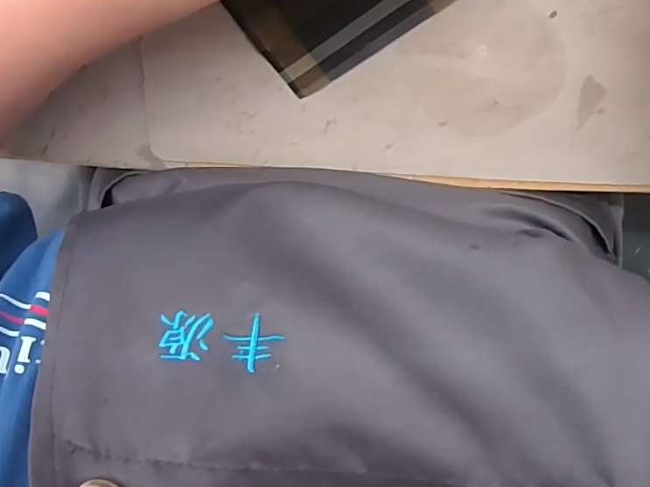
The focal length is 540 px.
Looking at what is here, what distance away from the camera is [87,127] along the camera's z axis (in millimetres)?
249

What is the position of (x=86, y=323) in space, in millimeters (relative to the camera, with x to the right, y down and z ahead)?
(-77, 28, 162)

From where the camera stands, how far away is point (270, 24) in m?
0.215

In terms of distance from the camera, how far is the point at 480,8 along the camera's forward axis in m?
0.204

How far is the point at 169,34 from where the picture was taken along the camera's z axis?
8.68 inches

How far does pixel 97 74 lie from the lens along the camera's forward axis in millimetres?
231

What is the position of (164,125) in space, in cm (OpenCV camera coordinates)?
(-7.8, -5.4, 24.6)

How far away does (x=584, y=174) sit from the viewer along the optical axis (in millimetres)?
245

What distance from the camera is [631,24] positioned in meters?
0.200

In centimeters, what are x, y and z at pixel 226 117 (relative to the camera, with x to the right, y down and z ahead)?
(-4.6, -5.7, 24.3)

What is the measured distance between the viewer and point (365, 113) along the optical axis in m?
0.236

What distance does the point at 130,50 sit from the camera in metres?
0.224
